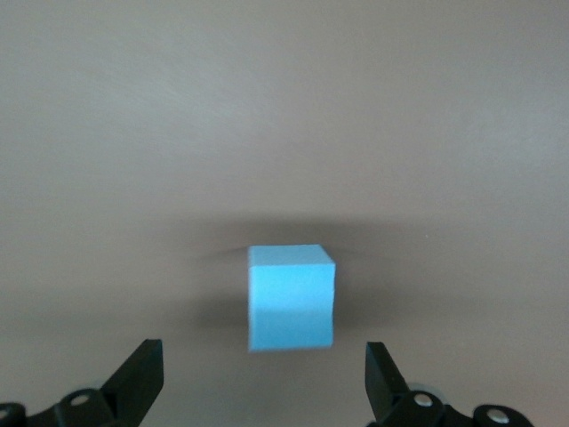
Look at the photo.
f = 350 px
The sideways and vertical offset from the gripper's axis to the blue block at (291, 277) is 1.2 cm right and 2.5 cm up.
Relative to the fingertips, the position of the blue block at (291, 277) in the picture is higher.
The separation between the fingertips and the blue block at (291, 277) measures 4.4 cm.
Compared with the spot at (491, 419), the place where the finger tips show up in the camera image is higher.
